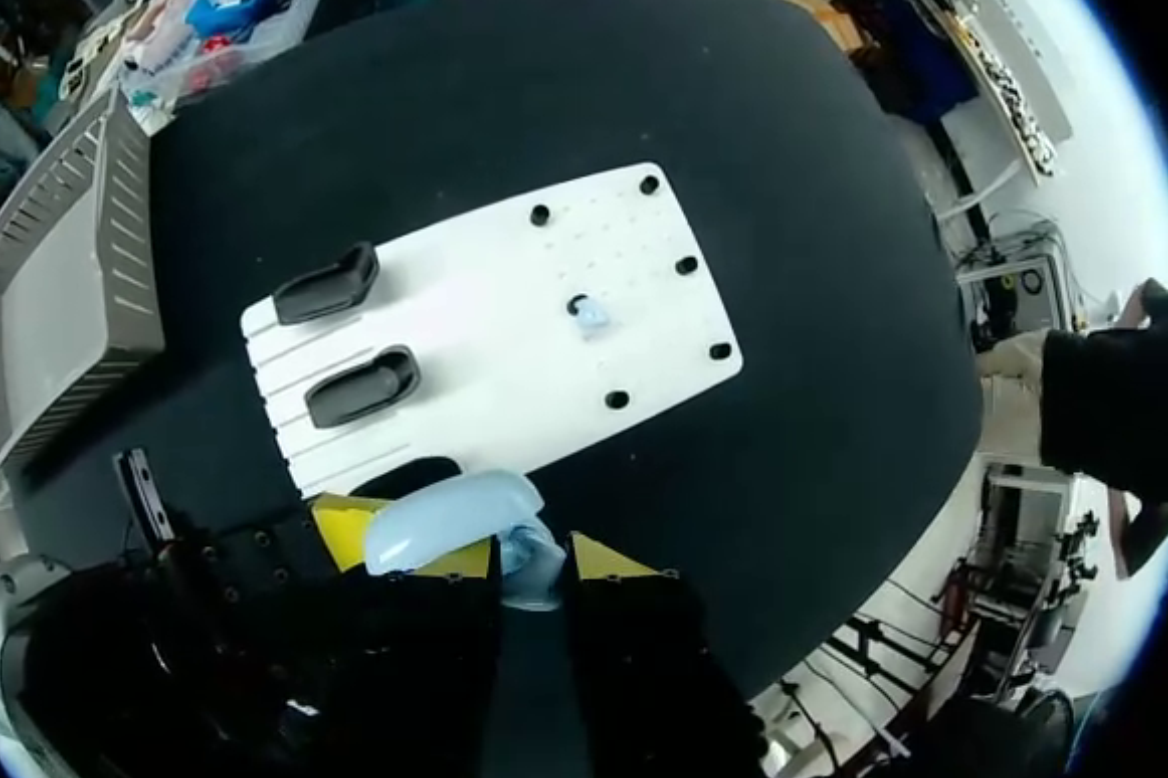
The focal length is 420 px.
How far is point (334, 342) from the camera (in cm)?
23.1
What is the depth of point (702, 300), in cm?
26.5
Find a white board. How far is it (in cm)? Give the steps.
Location: (475, 288)
Opposite edges: (444, 223), (536, 468)
Apparent size = sqrt((536 - 444)**2 + (468 - 223)**2) = 262 px
Actual size ~ 15.8 cm
Distance = focal length * actual size / apparent size = 420 * 15.8 / 262 = 25.3 cm
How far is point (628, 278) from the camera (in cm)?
25.8
